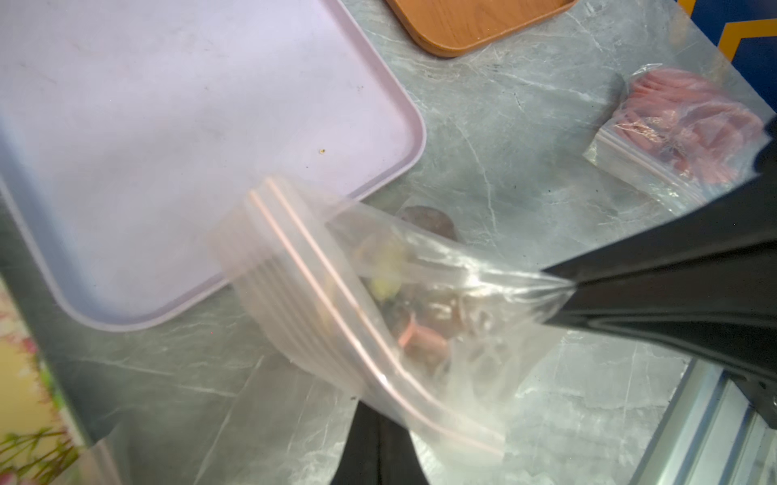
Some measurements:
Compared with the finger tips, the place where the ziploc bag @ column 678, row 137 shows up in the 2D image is higher.
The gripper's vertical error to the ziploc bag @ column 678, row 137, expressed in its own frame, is 57 mm up.
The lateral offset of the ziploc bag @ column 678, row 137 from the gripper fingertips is 241 mm to the right.
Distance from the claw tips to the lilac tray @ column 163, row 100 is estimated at 200 mm.
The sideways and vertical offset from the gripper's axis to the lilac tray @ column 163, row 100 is 133 mm to the left and 84 mm up.
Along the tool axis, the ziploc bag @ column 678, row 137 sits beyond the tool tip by 167 mm.
